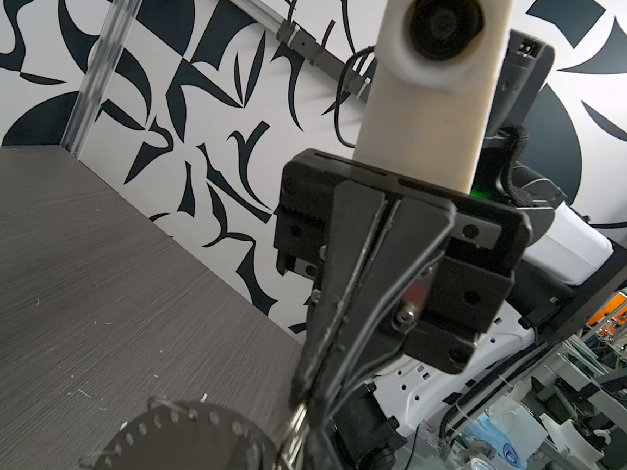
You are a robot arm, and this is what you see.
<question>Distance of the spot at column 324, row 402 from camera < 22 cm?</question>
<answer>yes</answer>
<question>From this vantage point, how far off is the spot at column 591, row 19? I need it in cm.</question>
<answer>62.6 cm</answer>
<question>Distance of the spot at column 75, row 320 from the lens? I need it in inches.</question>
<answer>17.8 in</answer>
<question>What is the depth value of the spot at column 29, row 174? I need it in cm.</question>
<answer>61.8 cm</answer>
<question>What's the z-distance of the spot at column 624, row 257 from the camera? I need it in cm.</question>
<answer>38.9 cm</answer>
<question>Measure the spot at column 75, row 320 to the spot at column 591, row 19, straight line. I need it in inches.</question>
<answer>34.5 in</answer>
